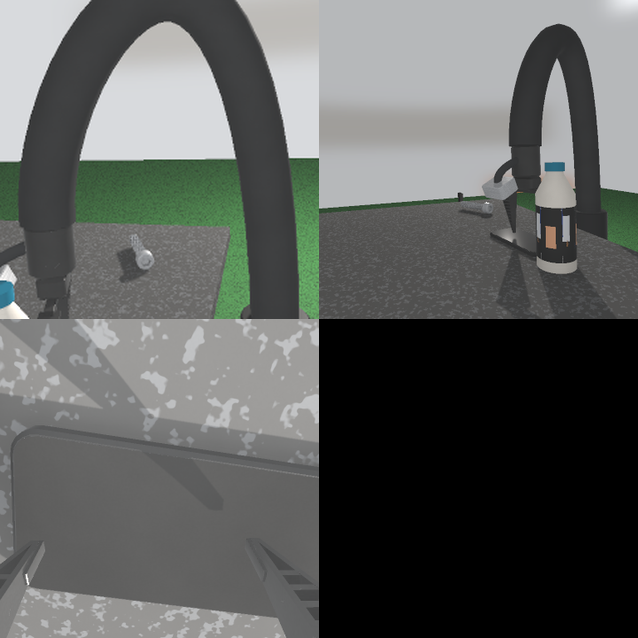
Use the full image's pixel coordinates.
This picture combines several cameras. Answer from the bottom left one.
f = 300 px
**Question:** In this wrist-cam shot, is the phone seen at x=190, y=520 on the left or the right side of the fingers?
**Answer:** Right

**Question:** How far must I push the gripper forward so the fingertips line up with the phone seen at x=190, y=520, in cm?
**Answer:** Approx. 0.8 cm

